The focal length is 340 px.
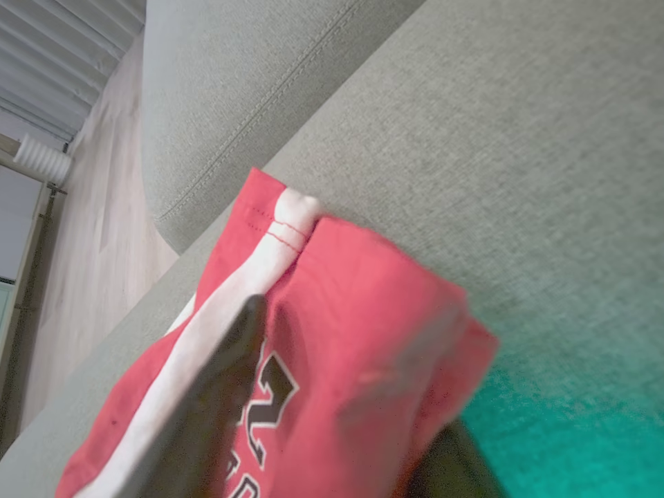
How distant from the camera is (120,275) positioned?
124.6 cm

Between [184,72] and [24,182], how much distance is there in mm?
2662

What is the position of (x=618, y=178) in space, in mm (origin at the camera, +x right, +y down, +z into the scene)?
(64, -16, 80)

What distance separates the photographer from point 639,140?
8.1 cm

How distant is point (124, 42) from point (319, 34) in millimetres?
3383

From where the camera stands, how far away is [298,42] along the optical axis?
0.286m

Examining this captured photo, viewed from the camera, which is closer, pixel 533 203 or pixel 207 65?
pixel 533 203

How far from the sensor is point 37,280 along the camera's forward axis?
2136mm

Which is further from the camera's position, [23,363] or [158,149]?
[23,363]

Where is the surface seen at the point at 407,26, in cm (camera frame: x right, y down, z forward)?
(3.6, -10.9, 17.6)

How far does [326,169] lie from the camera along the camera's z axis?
15.1 cm

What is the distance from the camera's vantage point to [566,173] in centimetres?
8.7

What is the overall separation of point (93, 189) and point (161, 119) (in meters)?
2.001

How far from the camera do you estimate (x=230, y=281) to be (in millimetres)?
114

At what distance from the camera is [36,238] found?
7.061 ft

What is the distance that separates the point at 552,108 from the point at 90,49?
3.687 m

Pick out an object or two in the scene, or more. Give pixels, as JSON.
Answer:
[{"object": "garment", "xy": [364, 291]}]

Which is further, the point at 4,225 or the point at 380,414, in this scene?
the point at 4,225
